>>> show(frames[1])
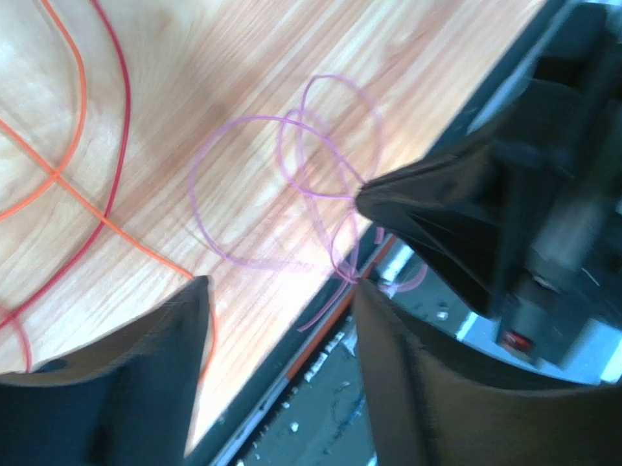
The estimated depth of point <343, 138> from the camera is 10 inches.
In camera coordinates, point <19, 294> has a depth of 7 inches.
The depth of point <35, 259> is 7 inches.
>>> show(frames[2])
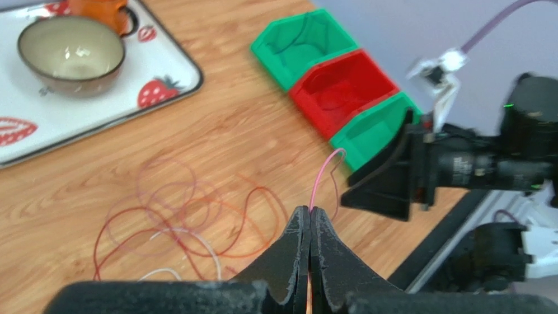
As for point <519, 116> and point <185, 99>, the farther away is point <185, 99>.
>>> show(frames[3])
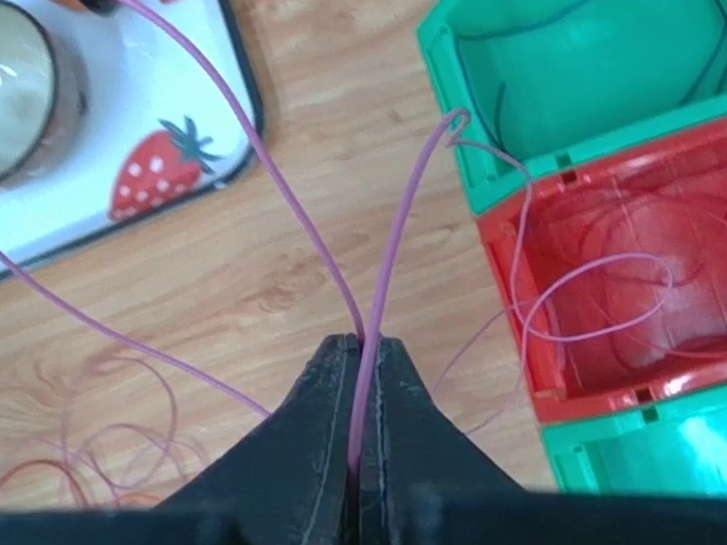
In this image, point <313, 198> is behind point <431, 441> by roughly 18 inches.
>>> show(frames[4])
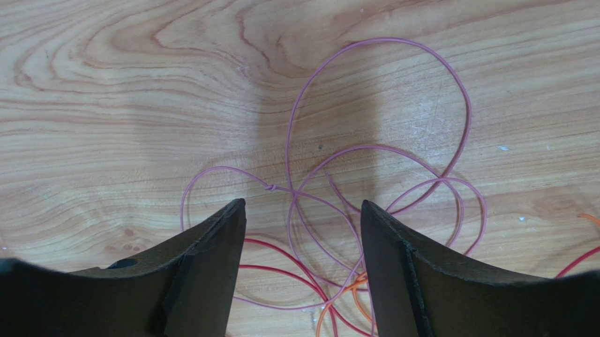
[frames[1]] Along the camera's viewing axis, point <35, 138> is 6 inches out.
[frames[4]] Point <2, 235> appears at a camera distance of 7 inches.
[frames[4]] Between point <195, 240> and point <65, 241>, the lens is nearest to point <195, 240>.
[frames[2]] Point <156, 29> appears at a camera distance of 27 inches.
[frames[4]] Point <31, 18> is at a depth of 5 inches.
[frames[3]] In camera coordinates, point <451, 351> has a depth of 20 inches.
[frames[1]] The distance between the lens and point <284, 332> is 10 inches.
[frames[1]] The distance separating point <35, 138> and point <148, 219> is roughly 2 inches.
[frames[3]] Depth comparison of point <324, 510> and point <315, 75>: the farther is point <315, 75>.
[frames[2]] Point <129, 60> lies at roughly 25 inches from the camera.
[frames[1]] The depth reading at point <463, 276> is 7 inches.
